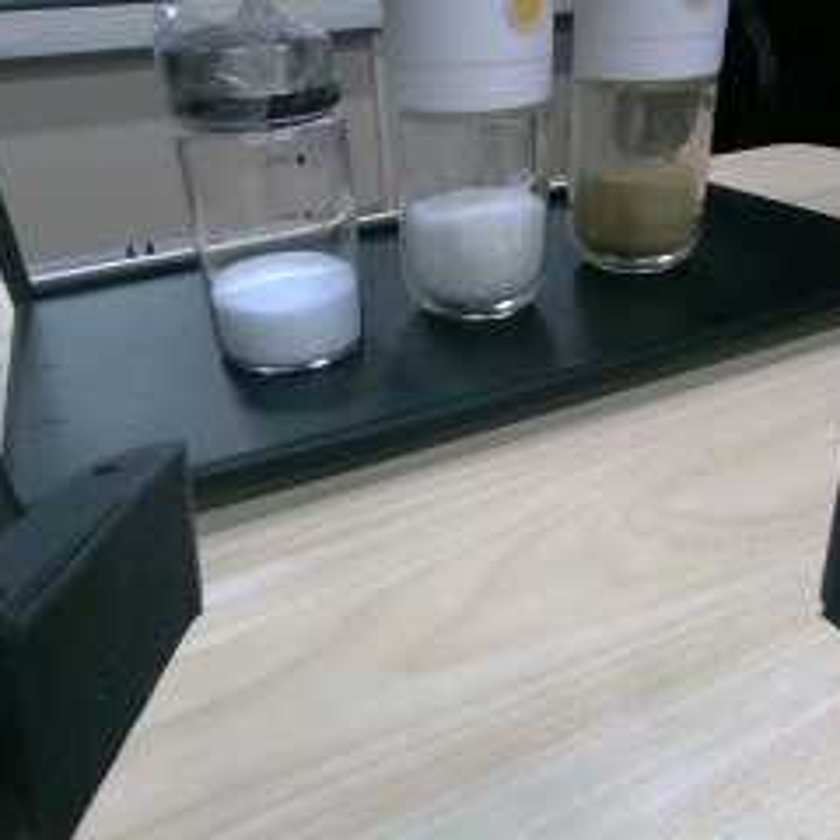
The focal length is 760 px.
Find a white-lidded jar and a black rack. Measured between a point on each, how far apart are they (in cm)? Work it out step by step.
White-lidded jar: pixel (467, 43), depth ≈ 24.3 cm
Black rack: pixel (120, 376), depth ≈ 27.9 cm
Offset across the image ≈ 16.4 cm
Depth offset = 27.9 − 24.3 = 3.6 cm
Straight-line distance = √(offset across the image² + depth offset²) = √(16.4² + 3.6²) = 16.8 cm
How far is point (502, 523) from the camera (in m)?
0.21
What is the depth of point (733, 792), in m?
0.14
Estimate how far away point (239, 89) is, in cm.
22.4
